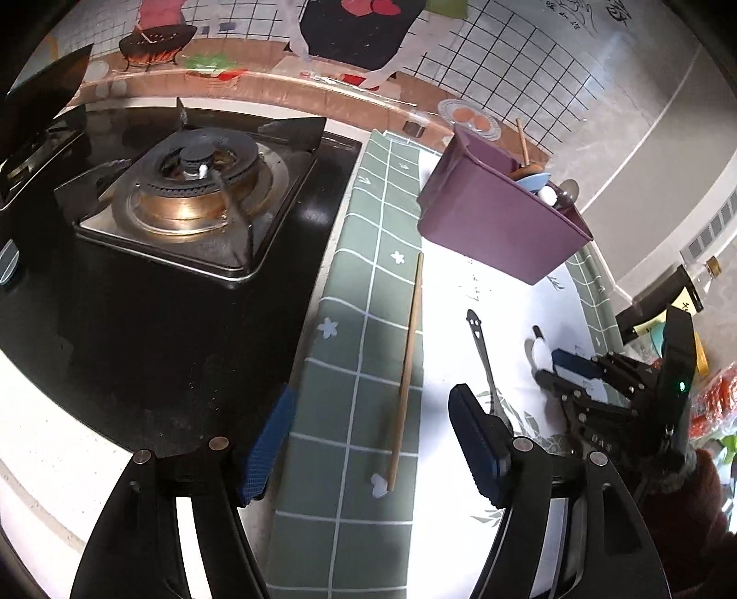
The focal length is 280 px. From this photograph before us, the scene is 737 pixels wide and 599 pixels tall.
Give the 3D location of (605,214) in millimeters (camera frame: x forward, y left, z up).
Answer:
(390, -464, 191)

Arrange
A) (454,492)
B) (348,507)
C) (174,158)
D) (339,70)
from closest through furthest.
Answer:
(348,507) < (454,492) < (174,158) < (339,70)

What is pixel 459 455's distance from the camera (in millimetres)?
175

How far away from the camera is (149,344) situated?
13.7 cm

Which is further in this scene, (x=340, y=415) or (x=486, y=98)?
(x=486, y=98)

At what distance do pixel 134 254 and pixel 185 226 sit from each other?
1.92 inches

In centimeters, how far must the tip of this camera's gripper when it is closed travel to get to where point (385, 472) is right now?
6.9

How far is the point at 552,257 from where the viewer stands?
27.5 centimetres

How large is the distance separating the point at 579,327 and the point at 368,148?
390 millimetres

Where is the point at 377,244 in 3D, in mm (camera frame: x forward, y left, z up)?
(248, -6, 59)

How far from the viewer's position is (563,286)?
0.360m

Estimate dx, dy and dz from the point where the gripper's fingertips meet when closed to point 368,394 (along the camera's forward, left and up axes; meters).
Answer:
(0.047, 0.000, -0.019)

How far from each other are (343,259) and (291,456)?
0.149 metres

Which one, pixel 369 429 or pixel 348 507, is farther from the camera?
pixel 369 429

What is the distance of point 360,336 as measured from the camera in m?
0.196

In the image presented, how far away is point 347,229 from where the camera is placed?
0.787ft

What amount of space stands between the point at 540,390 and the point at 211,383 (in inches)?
10.89

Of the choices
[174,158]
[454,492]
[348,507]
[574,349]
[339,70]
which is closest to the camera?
[348,507]

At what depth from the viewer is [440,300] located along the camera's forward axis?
246mm

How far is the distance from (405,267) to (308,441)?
0.550 ft

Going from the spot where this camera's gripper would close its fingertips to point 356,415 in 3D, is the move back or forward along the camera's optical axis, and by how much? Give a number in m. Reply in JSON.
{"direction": "forward", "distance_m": 0.036}

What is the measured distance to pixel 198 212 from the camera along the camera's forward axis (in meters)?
0.188

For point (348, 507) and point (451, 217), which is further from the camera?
point (451, 217)

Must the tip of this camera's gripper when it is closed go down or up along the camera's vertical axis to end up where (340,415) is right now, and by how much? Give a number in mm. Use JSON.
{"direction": "down", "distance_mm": 28}

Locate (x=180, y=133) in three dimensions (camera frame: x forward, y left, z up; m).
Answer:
(0.200, 0.196, 0.184)

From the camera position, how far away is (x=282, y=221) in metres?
0.222

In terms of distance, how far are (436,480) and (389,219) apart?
0.777 ft
